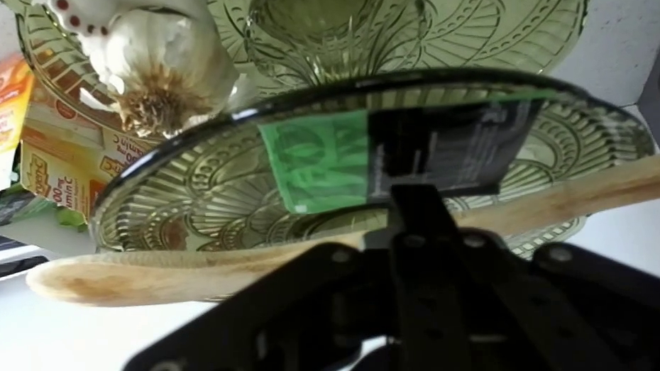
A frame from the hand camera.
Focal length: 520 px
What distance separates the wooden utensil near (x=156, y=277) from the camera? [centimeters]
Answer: 20.6 centimeters
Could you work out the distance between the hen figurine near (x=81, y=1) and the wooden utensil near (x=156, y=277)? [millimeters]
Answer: 107 millimeters
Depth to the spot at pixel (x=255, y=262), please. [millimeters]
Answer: 206 millimeters
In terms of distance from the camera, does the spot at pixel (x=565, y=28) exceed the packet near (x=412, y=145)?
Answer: yes
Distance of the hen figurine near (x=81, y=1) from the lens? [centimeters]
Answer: 18.2 centimeters
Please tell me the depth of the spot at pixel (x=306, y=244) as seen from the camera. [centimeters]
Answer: 20.4 centimeters
